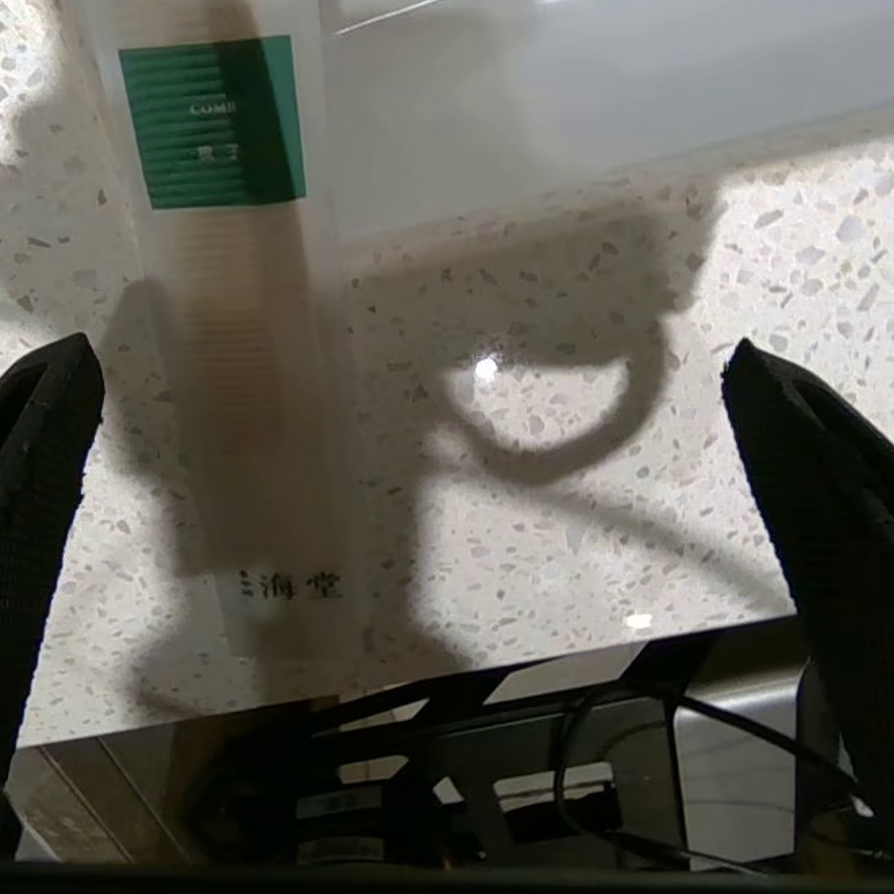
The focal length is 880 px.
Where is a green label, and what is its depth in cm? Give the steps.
Position in the image: (208, 88)
Endpoints: (204, 43), (220, 206)
Size in the image = sqrt((220 - 204)**2 + (206 - 43)**2) = 164 px
Actual size ~ 2.7 cm
Depth = focal length * actual size / size in the image = 880 * 2.7 / 164 = 14.5 cm
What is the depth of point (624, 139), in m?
0.161
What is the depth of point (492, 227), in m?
0.168
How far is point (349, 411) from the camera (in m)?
0.190
